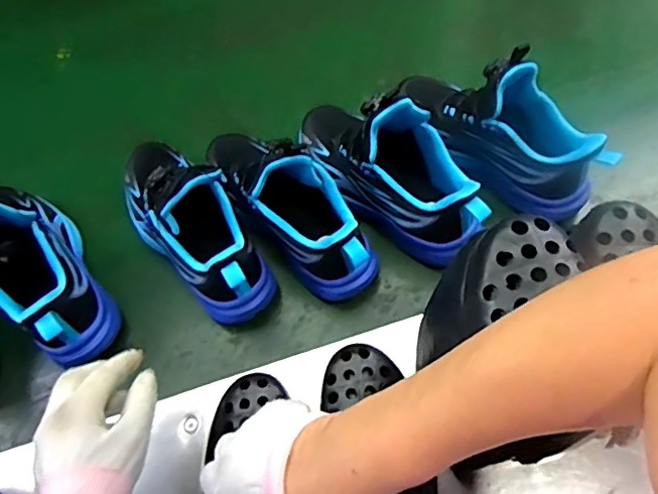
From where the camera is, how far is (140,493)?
51.5 cm

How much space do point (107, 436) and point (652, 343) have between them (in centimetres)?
34.4

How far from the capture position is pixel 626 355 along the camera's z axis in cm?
22.1

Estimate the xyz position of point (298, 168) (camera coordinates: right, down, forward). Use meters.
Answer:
(-0.029, -0.076, 0.554)

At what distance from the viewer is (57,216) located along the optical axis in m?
0.661

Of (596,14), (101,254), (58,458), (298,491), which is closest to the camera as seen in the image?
(298,491)

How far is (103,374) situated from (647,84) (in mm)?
711

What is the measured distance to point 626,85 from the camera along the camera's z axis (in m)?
0.712

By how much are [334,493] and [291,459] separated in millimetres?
35

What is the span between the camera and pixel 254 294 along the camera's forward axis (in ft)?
1.895

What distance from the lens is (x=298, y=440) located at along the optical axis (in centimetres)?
33.3

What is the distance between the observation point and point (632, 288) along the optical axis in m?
0.228

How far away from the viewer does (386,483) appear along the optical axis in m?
0.295

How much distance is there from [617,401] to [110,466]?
0.314 meters

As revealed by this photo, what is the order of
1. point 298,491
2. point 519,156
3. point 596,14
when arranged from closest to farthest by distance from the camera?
point 298,491, point 519,156, point 596,14

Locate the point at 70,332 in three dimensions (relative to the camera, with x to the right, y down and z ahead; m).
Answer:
(-0.249, 0.082, 0.557)

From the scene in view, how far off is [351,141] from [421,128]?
7.8 centimetres

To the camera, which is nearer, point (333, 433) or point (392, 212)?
point (333, 433)

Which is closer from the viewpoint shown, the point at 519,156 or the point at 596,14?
the point at 519,156

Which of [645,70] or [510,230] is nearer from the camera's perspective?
[510,230]

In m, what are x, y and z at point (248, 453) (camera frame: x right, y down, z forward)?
(-0.049, 0.126, 0.349)

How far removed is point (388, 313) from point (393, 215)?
103 mm

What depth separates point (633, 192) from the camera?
2.080 ft
